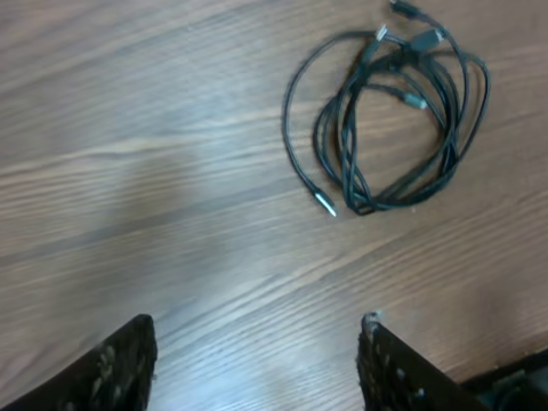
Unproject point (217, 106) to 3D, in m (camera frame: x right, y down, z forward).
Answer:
(-0.053, -0.093, 0.347)

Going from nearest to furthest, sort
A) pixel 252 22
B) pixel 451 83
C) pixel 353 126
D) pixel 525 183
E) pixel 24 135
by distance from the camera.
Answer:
pixel 24 135
pixel 252 22
pixel 353 126
pixel 451 83
pixel 525 183

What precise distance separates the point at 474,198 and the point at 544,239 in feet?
0.385

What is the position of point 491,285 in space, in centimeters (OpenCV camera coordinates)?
(26.0, 9.6, 44.8)

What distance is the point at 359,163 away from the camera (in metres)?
0.388

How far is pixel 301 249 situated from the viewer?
1.261 feet

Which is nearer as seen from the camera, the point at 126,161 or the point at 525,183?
the point at 126,161

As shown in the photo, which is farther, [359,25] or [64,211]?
[359,25]

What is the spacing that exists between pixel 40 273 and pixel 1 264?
3.2 cm

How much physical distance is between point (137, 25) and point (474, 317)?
18.97 inches

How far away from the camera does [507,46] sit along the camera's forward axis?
1.362ft

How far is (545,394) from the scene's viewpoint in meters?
0.451

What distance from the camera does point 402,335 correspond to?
0.426 meters

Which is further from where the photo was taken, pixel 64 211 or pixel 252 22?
pixel 252 22

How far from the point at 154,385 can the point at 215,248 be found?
5.91 inches

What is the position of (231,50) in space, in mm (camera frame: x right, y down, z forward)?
(-40, -144, 345)

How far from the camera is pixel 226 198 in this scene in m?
0.359

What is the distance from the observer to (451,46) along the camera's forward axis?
399mm

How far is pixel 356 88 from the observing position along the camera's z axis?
1.213 ft

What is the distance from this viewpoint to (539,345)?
1.568 feet

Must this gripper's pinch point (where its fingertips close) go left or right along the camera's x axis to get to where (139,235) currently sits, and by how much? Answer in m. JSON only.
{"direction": "left", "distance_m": 0.122}

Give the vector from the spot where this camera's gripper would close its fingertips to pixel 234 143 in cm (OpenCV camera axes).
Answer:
(-3.4, -9.3, 26.0)

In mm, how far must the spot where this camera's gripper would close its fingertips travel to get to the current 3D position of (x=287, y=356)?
326

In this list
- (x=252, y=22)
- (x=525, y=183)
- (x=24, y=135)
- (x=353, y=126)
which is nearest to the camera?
(x=24, y=135)

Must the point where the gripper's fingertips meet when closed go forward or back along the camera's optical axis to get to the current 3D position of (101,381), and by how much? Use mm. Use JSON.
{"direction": "back", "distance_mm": 32}

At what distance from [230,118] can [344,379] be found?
309 mm

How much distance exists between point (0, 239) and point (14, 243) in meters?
0.011
